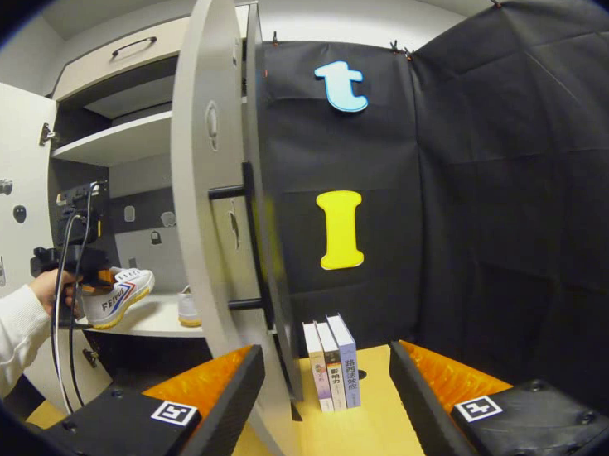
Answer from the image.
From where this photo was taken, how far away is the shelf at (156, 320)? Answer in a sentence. The shelf at (156, 320) is at a depth of 47.5 cm.
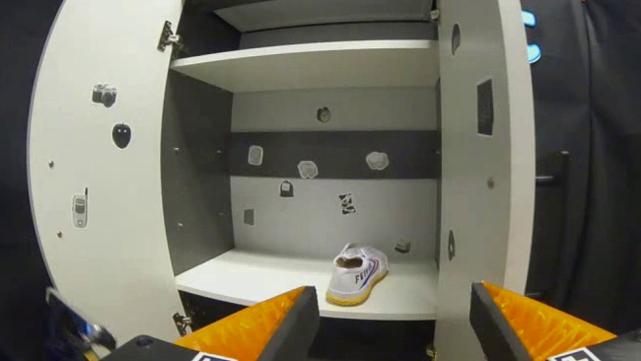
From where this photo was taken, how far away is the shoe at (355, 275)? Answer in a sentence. The shoe at (355, 275) is at a depth of 47.4 cm.
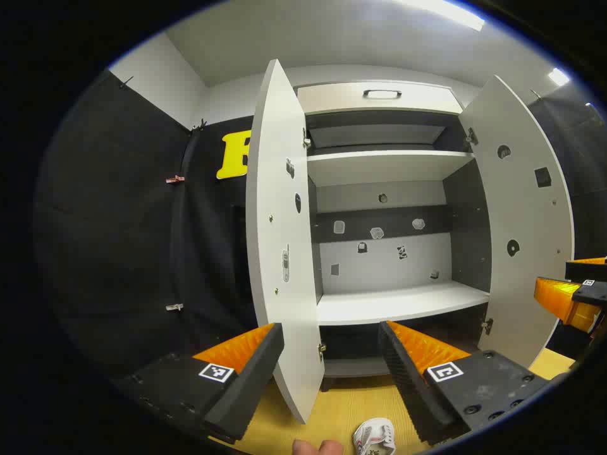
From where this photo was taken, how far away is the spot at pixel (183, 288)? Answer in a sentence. The spot at pixel (183, 288) is at a depth of 90.2 cm.
